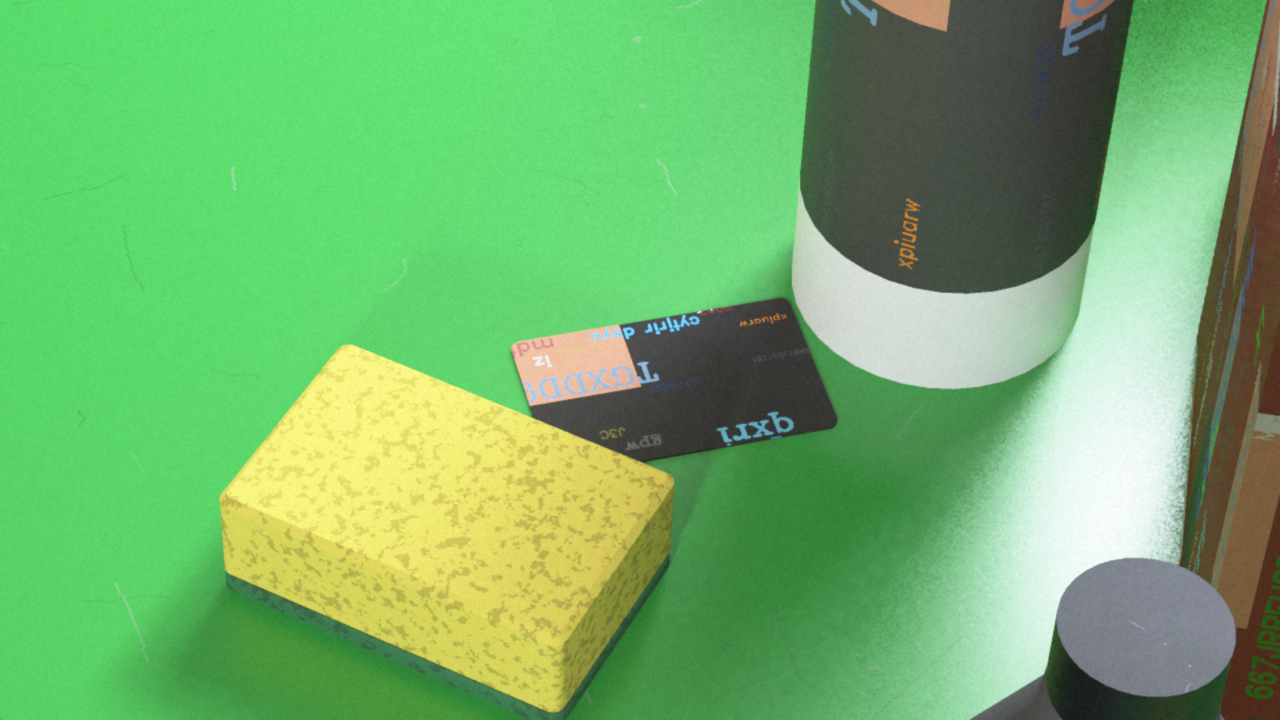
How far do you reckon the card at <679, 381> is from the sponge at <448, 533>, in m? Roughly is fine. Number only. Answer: 0.12
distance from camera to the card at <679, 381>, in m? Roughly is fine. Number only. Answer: 1.07
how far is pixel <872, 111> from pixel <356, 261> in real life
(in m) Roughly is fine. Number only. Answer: 0.18
